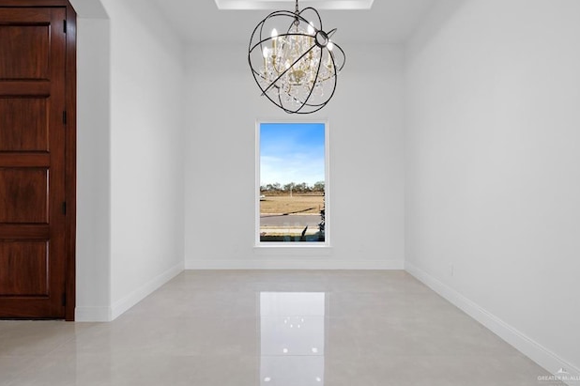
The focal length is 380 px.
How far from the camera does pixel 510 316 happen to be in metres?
2.80

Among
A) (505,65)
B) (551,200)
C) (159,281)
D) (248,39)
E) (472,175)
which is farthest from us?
(248,39)

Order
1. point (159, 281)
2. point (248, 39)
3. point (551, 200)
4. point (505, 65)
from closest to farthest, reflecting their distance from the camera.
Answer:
point (551, 200) → point (505, 65) → point (159, 281) → point (248, 39)

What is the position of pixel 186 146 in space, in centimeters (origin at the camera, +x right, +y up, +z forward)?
(-154, 68, 565)

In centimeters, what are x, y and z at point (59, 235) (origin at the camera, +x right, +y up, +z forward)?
(-198, -36, 328)

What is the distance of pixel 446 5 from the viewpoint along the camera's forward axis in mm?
4038

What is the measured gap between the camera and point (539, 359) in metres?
2.45

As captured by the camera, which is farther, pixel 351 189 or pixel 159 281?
pixel 351 189

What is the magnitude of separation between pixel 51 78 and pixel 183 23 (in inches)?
83.5

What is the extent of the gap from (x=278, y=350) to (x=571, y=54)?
2587mm

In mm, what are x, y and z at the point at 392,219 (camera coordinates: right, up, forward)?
(1513, -387, 5612)

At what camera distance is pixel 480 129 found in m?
3.26

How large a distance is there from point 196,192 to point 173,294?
6.06ft

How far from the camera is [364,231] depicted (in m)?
5.63

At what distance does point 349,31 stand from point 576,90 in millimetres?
3531

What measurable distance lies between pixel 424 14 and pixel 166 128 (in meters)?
3.51

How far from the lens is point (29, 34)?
335 centimetres

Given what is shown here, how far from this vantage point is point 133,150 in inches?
150

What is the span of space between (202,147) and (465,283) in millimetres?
3903

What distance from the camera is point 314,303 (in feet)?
12.4

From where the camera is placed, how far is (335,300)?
12.9 ft

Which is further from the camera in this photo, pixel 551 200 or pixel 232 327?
pixel 232 327

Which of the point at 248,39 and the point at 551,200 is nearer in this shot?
the point at 551,200
